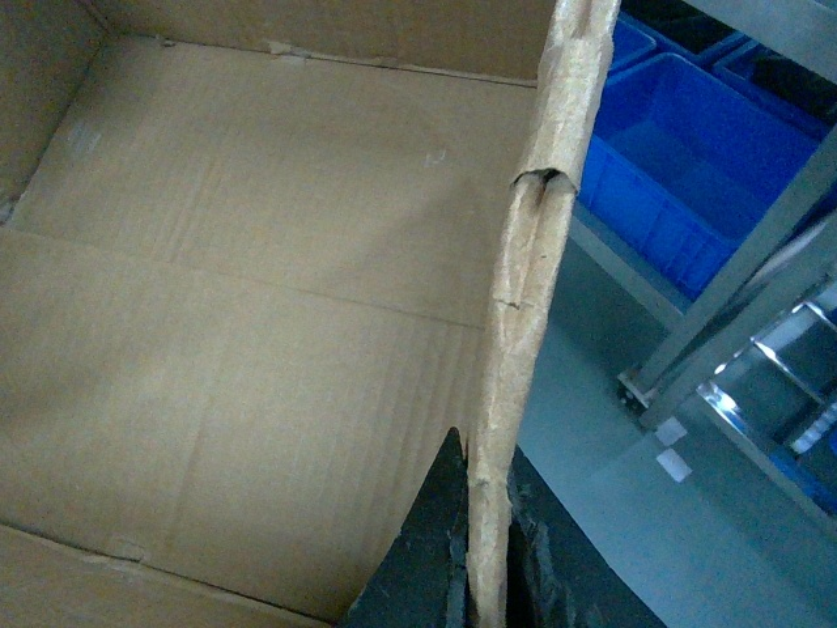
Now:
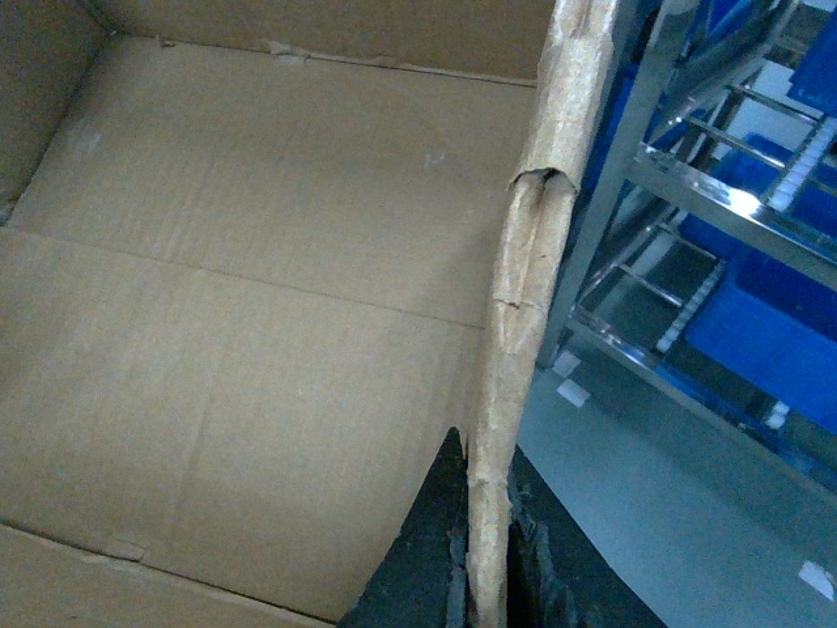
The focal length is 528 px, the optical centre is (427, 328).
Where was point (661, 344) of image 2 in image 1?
[797, 444]
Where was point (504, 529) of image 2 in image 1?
on the gripper
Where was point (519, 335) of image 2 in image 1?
moved
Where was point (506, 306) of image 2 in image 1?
moved
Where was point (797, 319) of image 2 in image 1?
out of view
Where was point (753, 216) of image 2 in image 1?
out of view
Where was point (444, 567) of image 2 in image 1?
on the gripper
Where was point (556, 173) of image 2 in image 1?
on the gripper
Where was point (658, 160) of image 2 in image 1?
out of view
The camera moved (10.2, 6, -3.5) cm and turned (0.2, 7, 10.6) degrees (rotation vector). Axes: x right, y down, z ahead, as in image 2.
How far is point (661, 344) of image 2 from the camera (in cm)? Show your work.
Same point in image 1: (797, 444)
Lens distortion: small
Without the rotation = (797, 444) rotated by (-0.2, -7, -10.6) degrees = (722, 378)
Disparity in x = 722 − 661 = 61 px
Pixels from centre = 722 − 427 = 295 px
Depth = (focal length × move right − pixels from centre × move ahead) ÷ disparity = (528 × 10.2 − 295 × (-3.5)) ÷ 61 = (5385.6 − (-1032.5)) ÷ 61 = 6418.1 ÷ 61 = 105.2 cm
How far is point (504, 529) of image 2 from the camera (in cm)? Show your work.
Same point in image 1: it moves with the camera, so can't triangulate
Depth by eye ≈ 7.4 cm
